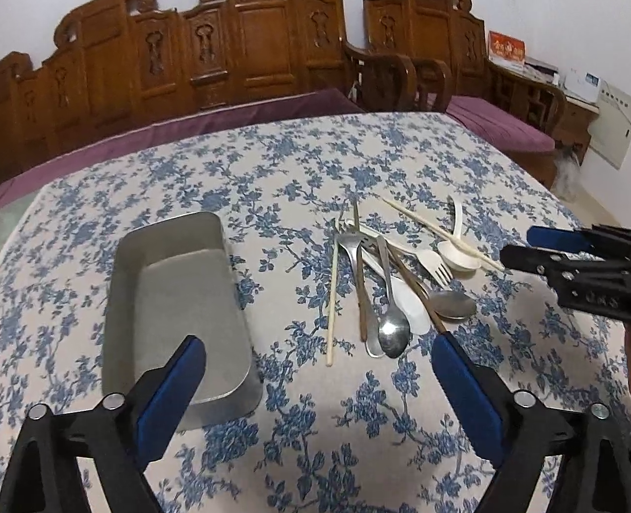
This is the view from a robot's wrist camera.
> Which is further into the scene, the metal fork at [349, 244] or the carved wooden bench at [245, 45]?
the carved wooden bench
> distance from the white plastic spoon at [456, 254] to the empty grey metal tray at [181, 293]? Roughly is fine.
304 mm
> Less than 500 mm from the camera: is that where the white plastic spoon at [456, 254] is? True or false?
true
> Which object lies further away from the lens, the empty grey metal tray at [181, 293] or the point at [201, 184]?
the point at [201, 184]
> What is the distance between the carved wooden bench at [245, 45] and the white plastic fork at [433, 264], measured point to point? Roughly is fine.
1197 mm
> Depth to the white plastic fork at [433, 264], please. Roughly is fine.
304 mm
